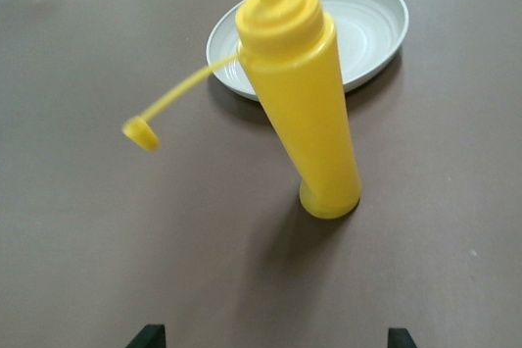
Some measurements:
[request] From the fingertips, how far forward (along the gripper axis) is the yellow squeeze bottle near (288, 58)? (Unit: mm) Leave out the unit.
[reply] 10
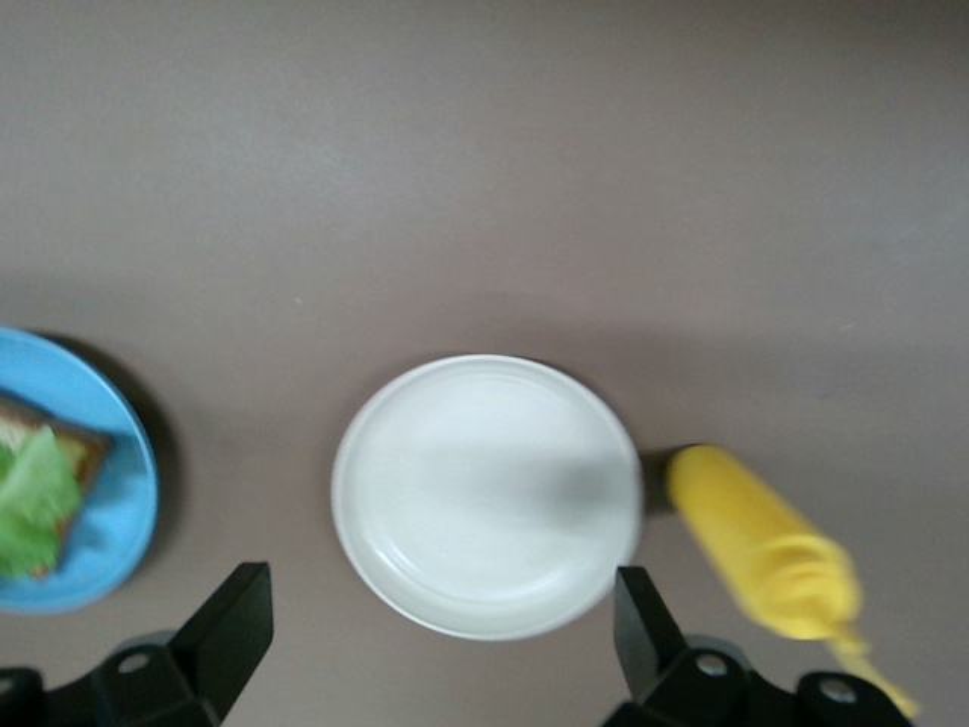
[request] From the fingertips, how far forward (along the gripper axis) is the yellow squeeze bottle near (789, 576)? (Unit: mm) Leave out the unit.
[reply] 88
